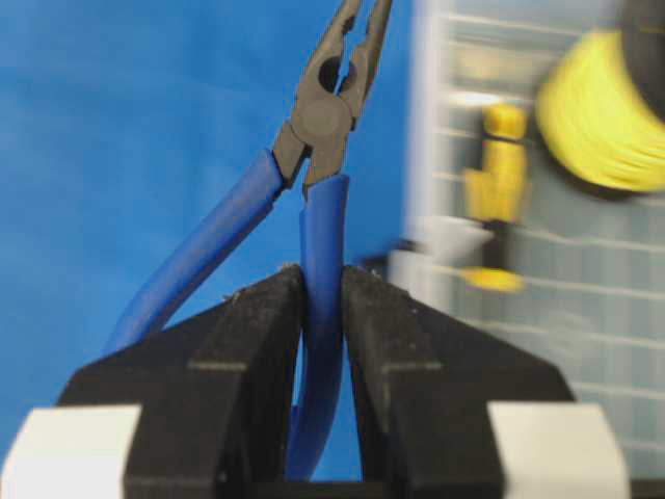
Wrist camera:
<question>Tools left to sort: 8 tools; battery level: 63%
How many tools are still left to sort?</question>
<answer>There are 8 tools left to sort.</answer>
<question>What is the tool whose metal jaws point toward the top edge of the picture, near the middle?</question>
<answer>It is a pair of pliers.</answer>
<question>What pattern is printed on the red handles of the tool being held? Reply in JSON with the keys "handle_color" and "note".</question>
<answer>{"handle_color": "blue", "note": "The handles are not red; they are plain blue with no printed pattern visible."}</answer>
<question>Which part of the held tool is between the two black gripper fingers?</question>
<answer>One of the pliers' blue handles is between the black gripper fingers.</answer>
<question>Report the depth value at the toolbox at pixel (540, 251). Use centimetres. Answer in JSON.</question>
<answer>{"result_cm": 33.1}</answer>
